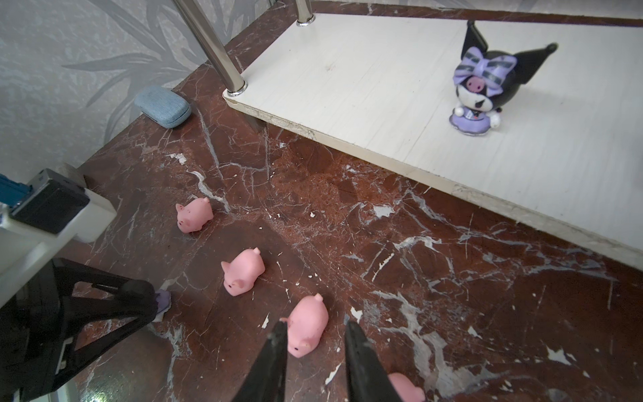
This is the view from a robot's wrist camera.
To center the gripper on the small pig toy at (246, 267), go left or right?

left

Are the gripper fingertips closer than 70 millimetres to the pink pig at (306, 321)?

no

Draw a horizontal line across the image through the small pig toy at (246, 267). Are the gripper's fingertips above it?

no

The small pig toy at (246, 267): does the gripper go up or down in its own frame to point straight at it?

down

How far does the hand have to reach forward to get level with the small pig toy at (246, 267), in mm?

115

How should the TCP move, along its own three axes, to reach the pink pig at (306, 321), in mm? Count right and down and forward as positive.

[-3, 79, 64]

